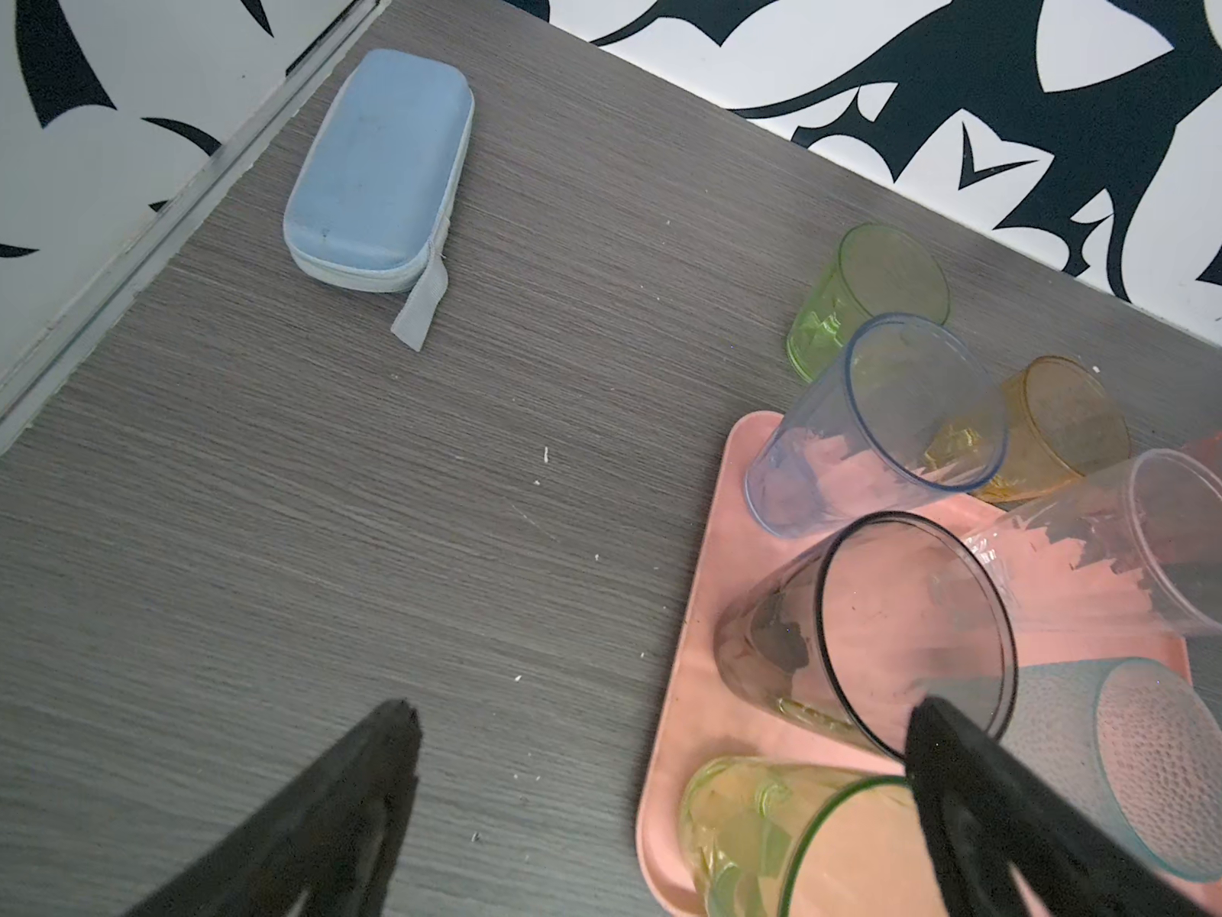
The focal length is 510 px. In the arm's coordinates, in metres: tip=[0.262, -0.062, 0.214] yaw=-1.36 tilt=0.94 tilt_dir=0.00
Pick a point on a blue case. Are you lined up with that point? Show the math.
Blue case: pixel (367, 215)
Spot straight below the gripper: (552, 714)
Error right in the picture ≈ -0.132 m
Error up in the picture ≈ 0.251 m
Picture right, in the arm's axes = (cos(yaw), sin(yaw)) = (cos(-1.36), sin(-1.36)) = (0.209, -0.978)
Picture up, in the arm's axes = (-sin(yaw), cos(yaw)) = (0.978, 0.209)
Move = error right × picture right + error up × picture up = -0.132 × (0.209, -0.978) + 0.251 × (0.978, 0.209) = (0.218, 0.182) m
Target = tip + move = (0.262, -0.062) + (0.218, 0.182) = (0.480, 0.120) m
Length of the move = √(0.218² + 0.182²) = 0.284 m
Lined up (within 0.02 m)? 0.284 ≥ 0.02, so no
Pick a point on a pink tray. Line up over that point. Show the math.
Pink tray: pixel (713, 724)
Spot straight below the gripper: (552, 714)
Error right in the picture ≈ 0.090 m
Error up in the picture ≈ -0.006 m
Picture right, in the arm's axes = (cos(yaw), sin(yaw)) = (cos(-1.36), sin(-1.36)) = (0.209, -0.978)
Picture up, in the arm's axes = (-sin(yaw), cos(yaw)) = (0.978, 0.209)
Move = error right × picture right + error up × picture up = 0.090 × (0.209, -0.978) + (-0.006) × (0.978, 0.209) = (0.013, -0.089) m
Target = tip + move = (0.262, -0.062) + (0.013, -0.089) = (0.275, -0.151) m
Length of the move = √(0.013² + (-0.089)²) = 0.090 m
Lined up before the move (within 0.02 m)? 0.090 ≥ 0.02, so no
